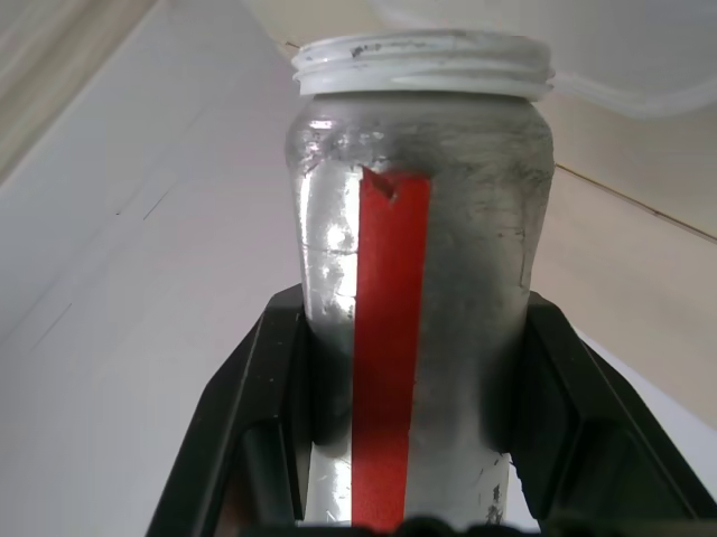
camera depth of the surface at (x=449, y=330) ... 6.5 cm
the surface at (x=312, y=65) distance from viewpoint ... 6.5 cm
viewer distance to the surface at (x=513, y=399) ... 7.6 cm
straight-line distance the surface at (x=542, y=197) to the surface at (x=145, y=333) ... 84.6 cm
depth diff the surface at (x=145, y=333) - the surface at (x=542, y=197) ... 72.3 cm
the surface at (x=441, y=326) camera distance ... 6.5 cm
the surface at (x=500, y=508) depth from viewpoint ... 8.6 cm
